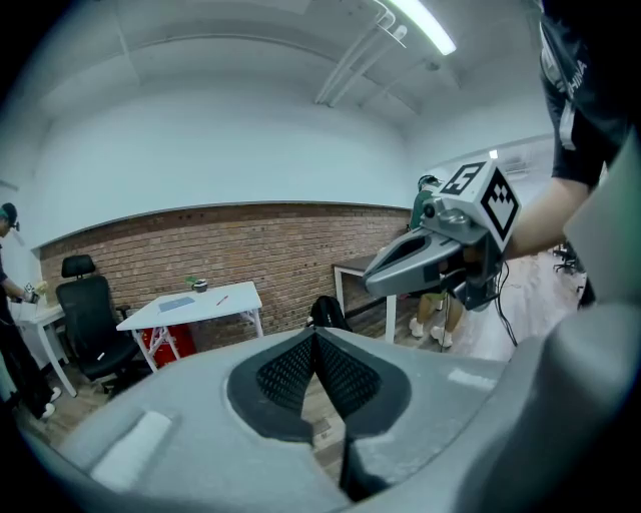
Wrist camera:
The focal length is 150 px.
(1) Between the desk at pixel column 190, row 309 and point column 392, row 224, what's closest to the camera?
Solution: The desk at pixel column 190, row 309, by the look of it.
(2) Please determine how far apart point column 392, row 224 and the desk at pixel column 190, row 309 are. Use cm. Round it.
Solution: roughly 257 centimeters
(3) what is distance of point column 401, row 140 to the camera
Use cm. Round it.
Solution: Somewhere near 228 centimeters.
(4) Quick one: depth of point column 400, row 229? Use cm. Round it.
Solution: Point column 400, row 229 sits about 234 centimeters away.
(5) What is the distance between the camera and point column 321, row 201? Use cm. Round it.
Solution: 153 centimeters or so.
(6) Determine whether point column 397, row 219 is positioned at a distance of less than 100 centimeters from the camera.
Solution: No.
